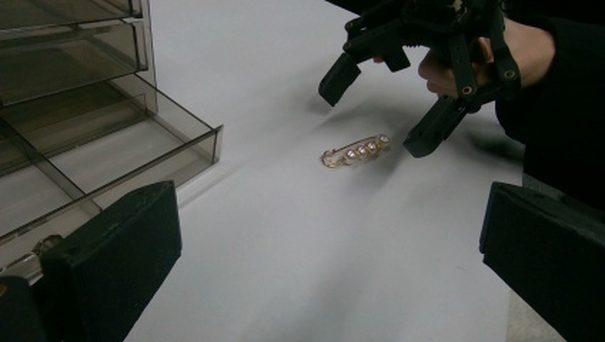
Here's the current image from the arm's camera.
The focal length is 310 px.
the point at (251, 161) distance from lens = 220 millimeters
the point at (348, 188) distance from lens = 223 millimeters
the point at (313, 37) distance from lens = 426 millimeters
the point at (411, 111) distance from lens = 335 millimeters
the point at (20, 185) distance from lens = 162 millimeters
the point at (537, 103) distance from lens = 250 millimeters
